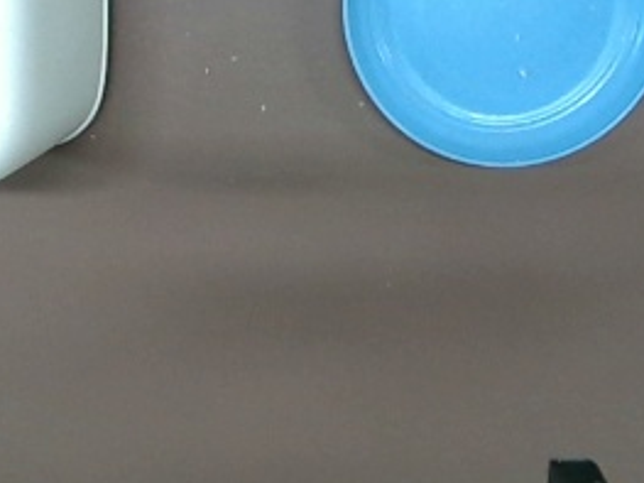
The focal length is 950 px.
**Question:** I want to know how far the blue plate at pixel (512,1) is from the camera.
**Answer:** 570 mm

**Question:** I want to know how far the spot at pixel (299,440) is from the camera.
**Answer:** 676 mm

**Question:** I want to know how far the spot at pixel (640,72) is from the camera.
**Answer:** 571 mm

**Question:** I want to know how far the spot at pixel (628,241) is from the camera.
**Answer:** 623 mm

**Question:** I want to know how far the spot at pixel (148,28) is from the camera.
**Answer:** 590 mm

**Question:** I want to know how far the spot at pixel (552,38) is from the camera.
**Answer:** 576 mm

